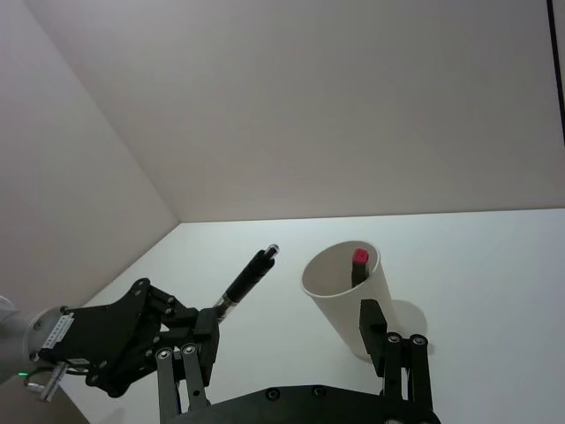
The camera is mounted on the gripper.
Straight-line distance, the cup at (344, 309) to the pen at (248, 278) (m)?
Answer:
0.17 meters.
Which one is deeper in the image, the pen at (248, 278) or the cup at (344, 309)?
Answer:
The cup.
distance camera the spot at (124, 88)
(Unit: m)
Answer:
0.80 meters.
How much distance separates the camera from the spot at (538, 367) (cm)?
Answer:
31 centimeters.
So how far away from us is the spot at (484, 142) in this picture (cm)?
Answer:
45 centimeters.
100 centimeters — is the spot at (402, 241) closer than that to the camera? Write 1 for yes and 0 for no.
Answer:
1
